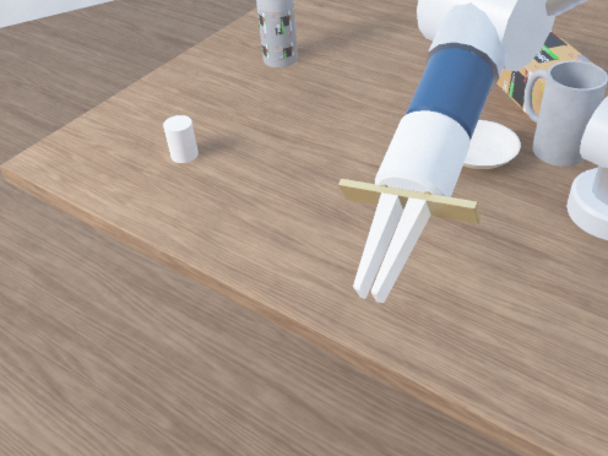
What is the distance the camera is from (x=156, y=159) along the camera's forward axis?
0.94m

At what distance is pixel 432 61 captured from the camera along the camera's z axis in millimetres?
526

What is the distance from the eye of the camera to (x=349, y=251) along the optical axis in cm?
77.8

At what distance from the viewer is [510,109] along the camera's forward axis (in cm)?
97.5

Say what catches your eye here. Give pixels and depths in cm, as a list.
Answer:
- mug [564,109]: 81.8 cm
- bottle [276,17]: 104.9 cm
- cylinder [180,139]: 90.1 cm
- bowl [492,146]: 90.5 cm

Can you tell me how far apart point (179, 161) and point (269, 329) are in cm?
104.8

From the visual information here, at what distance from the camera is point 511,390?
0.63 meters

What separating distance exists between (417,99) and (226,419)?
1352 millimetres

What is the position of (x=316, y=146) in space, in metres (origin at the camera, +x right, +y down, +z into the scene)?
(0.018, -0.115, 0.937)

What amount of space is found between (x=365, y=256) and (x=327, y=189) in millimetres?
405

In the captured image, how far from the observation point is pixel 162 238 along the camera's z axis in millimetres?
816

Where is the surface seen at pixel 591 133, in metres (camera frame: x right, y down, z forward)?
(0.313, -0.103, 0.718)

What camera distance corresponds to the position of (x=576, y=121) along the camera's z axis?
2.701 feet

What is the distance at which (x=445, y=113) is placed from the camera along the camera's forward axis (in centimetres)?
49.2
